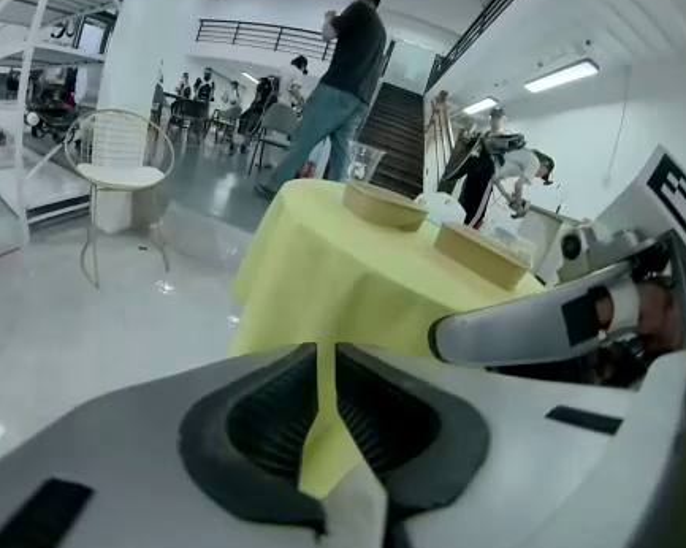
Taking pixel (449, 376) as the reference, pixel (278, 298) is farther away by 23.6cm.
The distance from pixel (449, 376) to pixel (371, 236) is 26.9cm.
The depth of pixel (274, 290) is 31.4cm.
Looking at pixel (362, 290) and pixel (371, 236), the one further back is pixel (371, 236).
